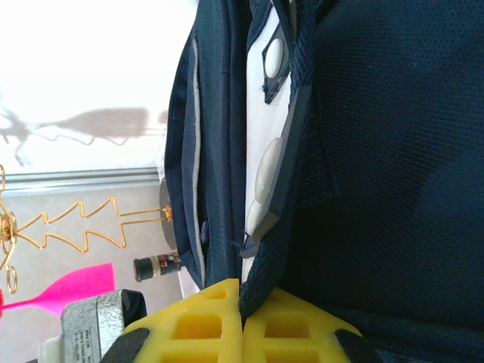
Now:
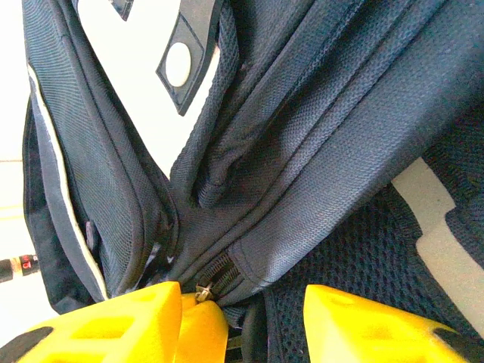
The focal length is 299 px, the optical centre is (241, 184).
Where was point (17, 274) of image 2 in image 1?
[156, 273]
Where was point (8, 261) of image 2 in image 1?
[149, 259]
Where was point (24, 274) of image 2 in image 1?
[162, 273]
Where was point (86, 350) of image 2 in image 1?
on the gripper
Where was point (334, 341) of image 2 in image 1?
on the gripper
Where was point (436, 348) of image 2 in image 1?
on the gripper
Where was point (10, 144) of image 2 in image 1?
[142, 158]
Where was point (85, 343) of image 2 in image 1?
on the gripper
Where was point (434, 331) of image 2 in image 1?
on the gripper
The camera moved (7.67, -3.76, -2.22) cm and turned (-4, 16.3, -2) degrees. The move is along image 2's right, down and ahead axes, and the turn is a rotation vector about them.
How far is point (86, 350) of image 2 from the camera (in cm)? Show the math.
Same point in image 1: it moves with the camera, so can't triangulate
Depth by eye ~ 5.8 cm
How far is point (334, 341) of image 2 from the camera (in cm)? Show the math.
Same point in image 1: it moves with the camera, so can't triangulate
Depth by eye ~ 6.5 cm
